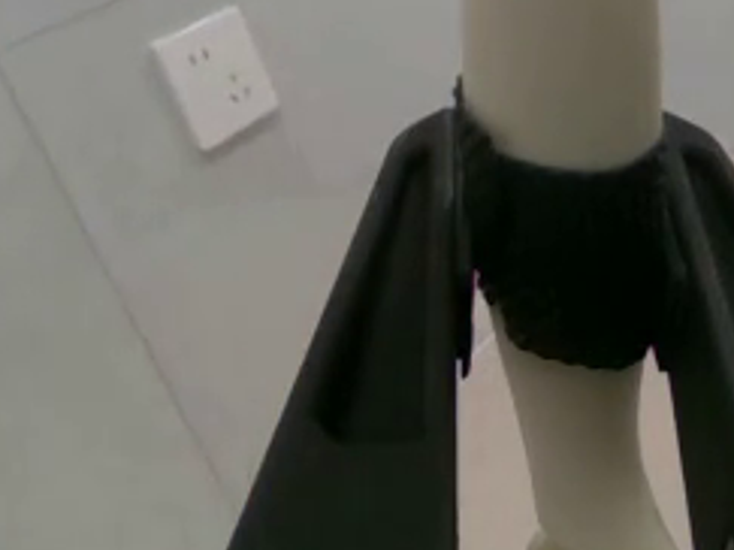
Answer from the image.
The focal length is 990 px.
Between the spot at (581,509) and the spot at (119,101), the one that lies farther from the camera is the spot at (119,101).
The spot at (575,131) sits 91 millimeters from the camera.
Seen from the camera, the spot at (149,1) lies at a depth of 725 millimeters.
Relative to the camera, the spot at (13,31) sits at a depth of 649 millimeters.
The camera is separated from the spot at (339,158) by 860 millimeters.
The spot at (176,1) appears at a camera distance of 742 millimeters.
